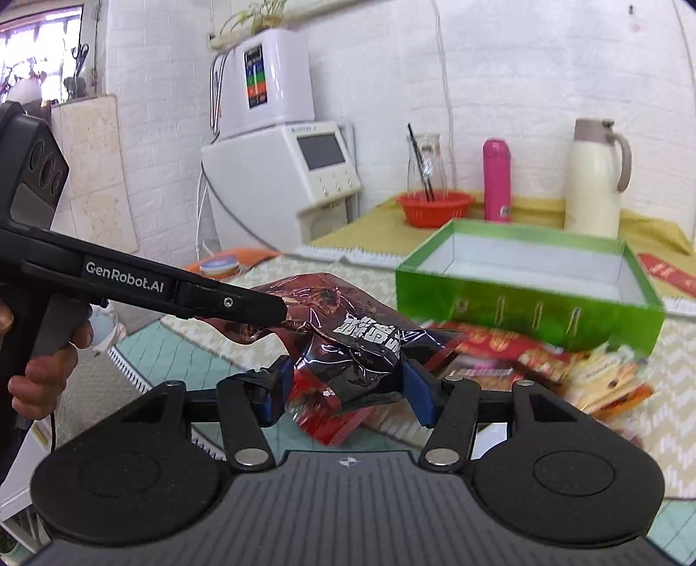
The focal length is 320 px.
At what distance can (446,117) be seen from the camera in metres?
0.717

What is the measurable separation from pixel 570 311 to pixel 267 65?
2.777 feet

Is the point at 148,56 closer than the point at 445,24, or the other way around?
the point at 445,24

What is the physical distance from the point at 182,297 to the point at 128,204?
3.220ft

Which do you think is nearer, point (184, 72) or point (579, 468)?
point (579, 468)

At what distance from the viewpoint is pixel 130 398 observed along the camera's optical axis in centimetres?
27.0

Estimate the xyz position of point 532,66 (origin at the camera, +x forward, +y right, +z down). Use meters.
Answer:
(0.536, 0.423, -0.502)

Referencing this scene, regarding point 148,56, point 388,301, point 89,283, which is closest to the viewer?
point 89,283

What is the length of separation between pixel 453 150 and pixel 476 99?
0.495 ft

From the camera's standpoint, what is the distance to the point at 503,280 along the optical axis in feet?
1.389

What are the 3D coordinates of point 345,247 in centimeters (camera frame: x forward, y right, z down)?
(62.9, -0.7, -6.9)

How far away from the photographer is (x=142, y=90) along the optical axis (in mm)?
761

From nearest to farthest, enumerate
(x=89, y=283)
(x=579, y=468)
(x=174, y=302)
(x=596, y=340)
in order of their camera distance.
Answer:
(x=579, y=468)
(x=89, y=283)
(x=174, y=302)
(x=596, y=340)

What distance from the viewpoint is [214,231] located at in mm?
1093

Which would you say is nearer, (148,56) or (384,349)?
(384,349)

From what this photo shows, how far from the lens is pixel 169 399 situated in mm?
73

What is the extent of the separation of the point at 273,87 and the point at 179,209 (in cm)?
53.8

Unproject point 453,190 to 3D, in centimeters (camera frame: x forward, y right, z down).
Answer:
(78.4, 26.8, -23.8)

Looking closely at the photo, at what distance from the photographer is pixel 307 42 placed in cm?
73.7

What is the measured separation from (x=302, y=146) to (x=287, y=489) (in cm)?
80.7

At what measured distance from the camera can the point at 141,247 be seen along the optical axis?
89.3 cm

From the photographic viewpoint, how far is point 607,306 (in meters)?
0.212

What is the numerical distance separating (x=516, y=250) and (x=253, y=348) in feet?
1.264
